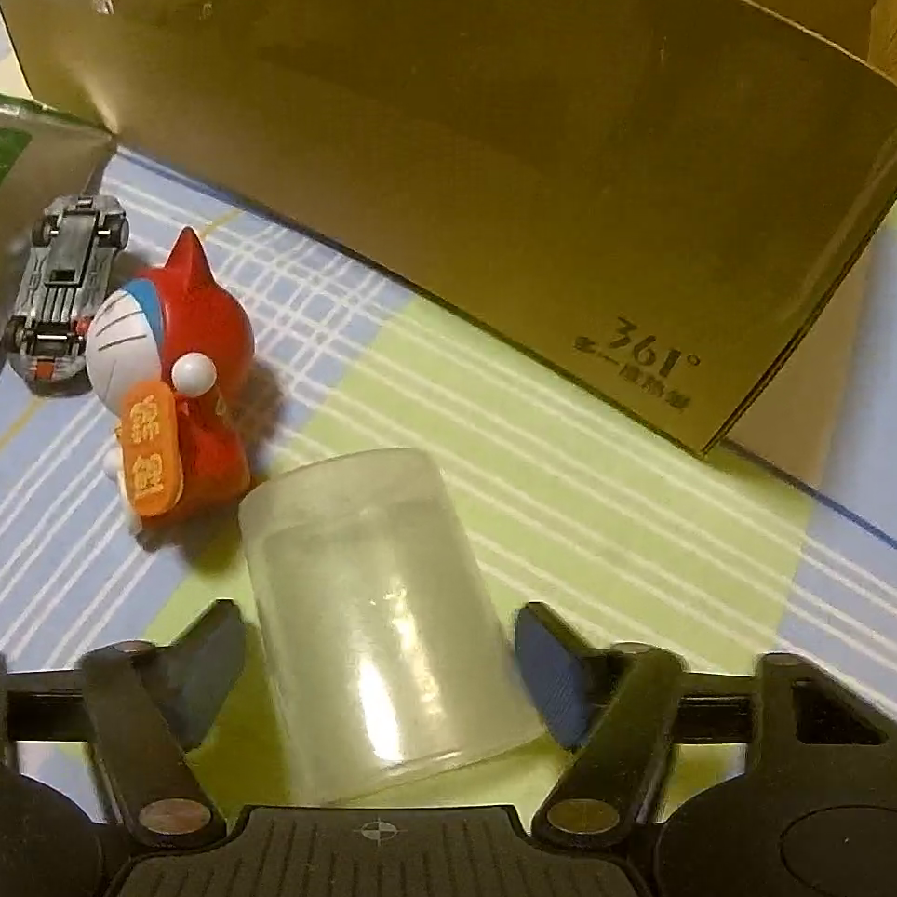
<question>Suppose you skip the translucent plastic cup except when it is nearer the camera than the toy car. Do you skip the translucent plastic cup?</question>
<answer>No.</answer>
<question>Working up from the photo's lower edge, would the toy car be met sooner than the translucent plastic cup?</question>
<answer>No.</answer>
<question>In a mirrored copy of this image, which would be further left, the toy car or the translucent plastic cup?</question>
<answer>The translucent plastic cup.</answer>
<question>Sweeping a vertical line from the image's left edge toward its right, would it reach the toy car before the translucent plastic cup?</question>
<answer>Yes.</answer>
